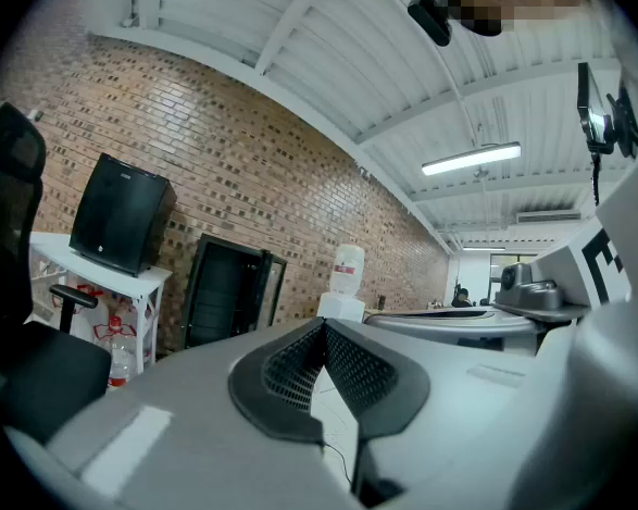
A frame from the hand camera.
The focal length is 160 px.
### Give me the depth of the fridge at (224,288). In meters, please. No need to be exact. Answer in a sentence.
In camera coordinates, the fridge at (224,288) has a depth of 1.0 m.

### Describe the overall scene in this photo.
This is a wide-angle view of an indoor workspace with a patterned wall on the left and a white ceiling with beams and lights. Black appliances, an office chair and a water dispenser are visible along the wall. Pale grey equipment with a dark, perforated gripper fills the foreground.

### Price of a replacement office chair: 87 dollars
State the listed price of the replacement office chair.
87 dollars

### distance from the spot at (260,226) to the fridge at (224,288)? In meters, please. No need to be exact. Answer in a sentence.
Between the spot at (260,226) and the fridge at (224,288), the distance is 0.5 m.

### Note to self: check how much farther the spot at (389,175) is from the camera than the spot at (219,336). In meters, please. No need to be exact. Answer in a sentence.
Behind the spot at (219,336), at a greater camera distance, sits the spot at (389,175), by 1.4 m.

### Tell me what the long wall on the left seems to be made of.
It seems to be made of brick.

### i need the depth for the spot at (407,208)
In meters, please. No need to be exact. Answer in a sentence.
The estimated depth of the spot at (407,208) from the camera is 2.6 m.

